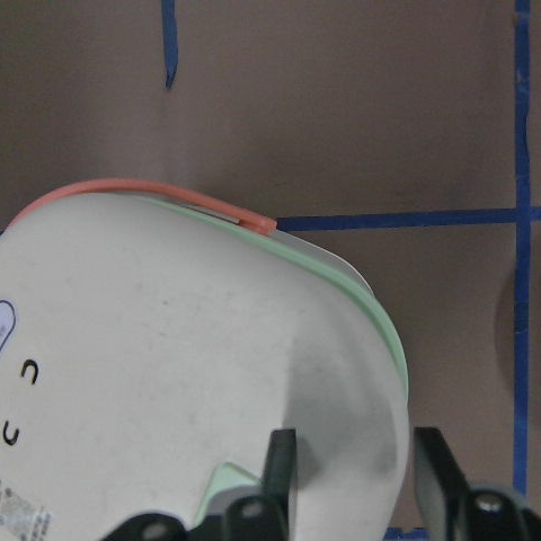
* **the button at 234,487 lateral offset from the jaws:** 0.039 meters left.
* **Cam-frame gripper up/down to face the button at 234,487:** Down.
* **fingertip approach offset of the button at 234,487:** 0.011 meters.
